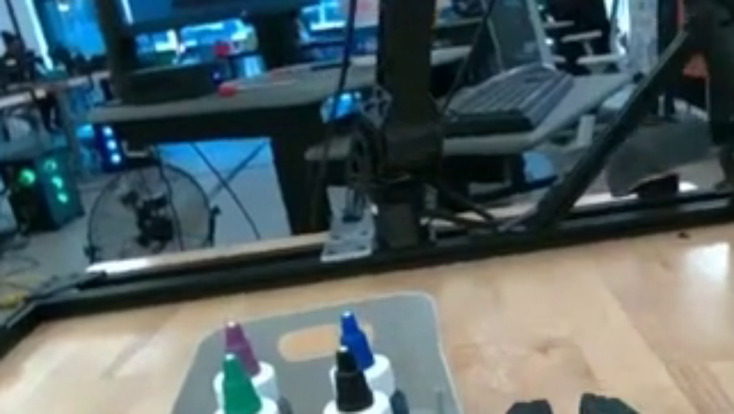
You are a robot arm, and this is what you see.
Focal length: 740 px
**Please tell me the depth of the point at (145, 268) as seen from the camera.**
85.3 centimeters.

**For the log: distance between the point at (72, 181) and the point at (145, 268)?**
428.3 centimeters.

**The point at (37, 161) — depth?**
471.0 centimeters.

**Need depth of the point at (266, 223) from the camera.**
332.8 centimeters.

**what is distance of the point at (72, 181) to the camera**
485.5 centimeters.

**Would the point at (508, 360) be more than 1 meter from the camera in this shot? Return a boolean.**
False

